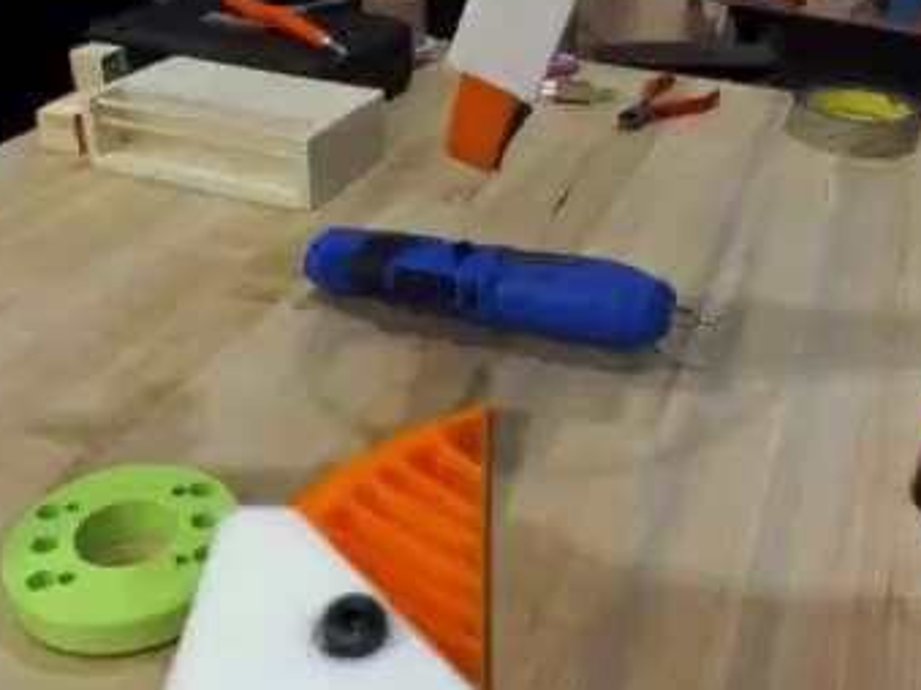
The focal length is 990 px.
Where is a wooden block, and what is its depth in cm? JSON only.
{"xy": [267, 137], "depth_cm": 66.6}
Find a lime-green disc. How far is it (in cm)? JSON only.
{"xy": [104, 555], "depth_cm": 38.9}
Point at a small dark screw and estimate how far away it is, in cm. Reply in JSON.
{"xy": [351, 634], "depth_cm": 13.0}
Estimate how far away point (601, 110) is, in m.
0.861
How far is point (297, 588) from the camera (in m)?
0.138
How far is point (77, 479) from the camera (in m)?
0.430
